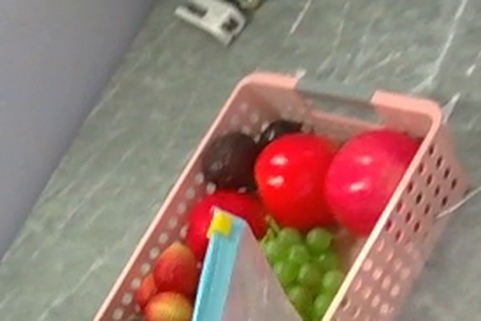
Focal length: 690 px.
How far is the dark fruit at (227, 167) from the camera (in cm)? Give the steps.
Physical span ≈ 4.6 cm
Edges: (224, 189), (233, 133)
Span in the image = √((233 − 224)² + (189 − 133)²) = 57 px
Depth = focal length × physical span / span in the image = 690 × 4.6 / 57 = 55.7 cm
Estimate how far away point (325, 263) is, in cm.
52.6
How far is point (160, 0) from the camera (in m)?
0.917
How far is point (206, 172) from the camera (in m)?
0.573
